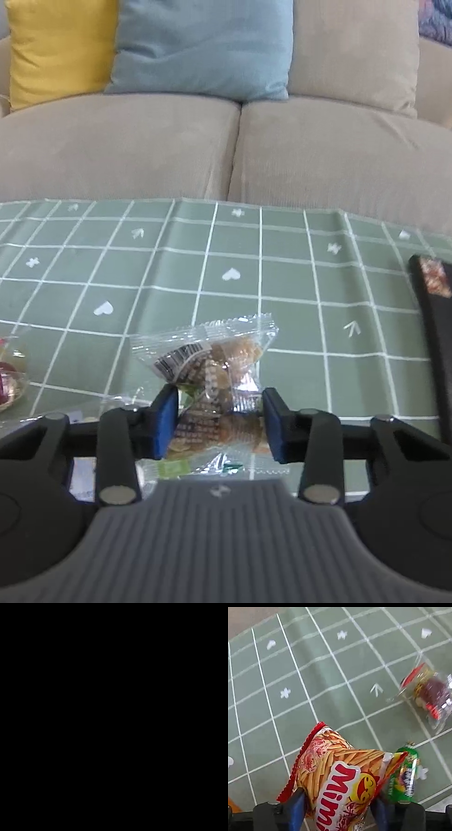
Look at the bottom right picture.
If you measured straight from the Mimi bag at [343, 788] to the point at [239, 673] with a ruler, what would you get? Report lengths in cm. Around 26cm, point to point.
What's the range from the camera to the Mimi bag at [343, 788]? Report lengths in cm. The depth is 12cm.
how far away is the point at [371, 624] from the camera in this shot
Report lengths in cm. Its depth is about 29cm.
i need the depth for the point at [322, 698]
Report lengths in cm. Roughly 26cm from the viewpoint.
Depth-wise, which is further back, the point at [239, 820] or the point at [445, 753]? the point at [445, 753]
